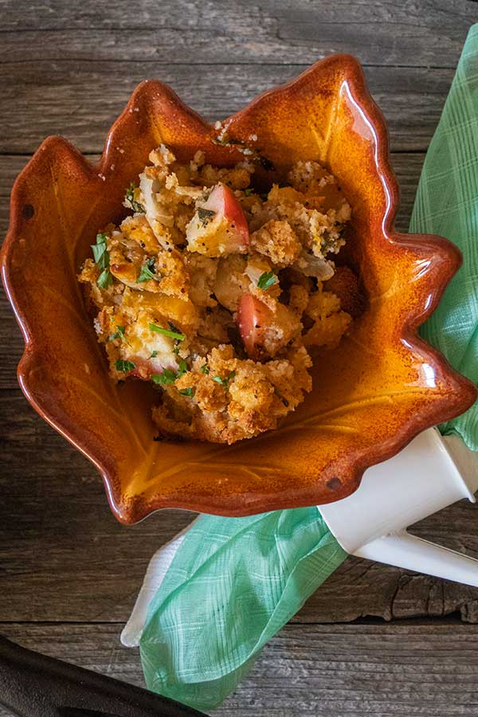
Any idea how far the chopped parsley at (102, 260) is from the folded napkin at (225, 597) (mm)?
~165 mm

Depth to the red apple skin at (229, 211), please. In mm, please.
~417 mm

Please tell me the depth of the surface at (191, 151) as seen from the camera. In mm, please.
~441 mm

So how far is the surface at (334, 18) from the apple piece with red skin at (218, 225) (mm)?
~148 mm

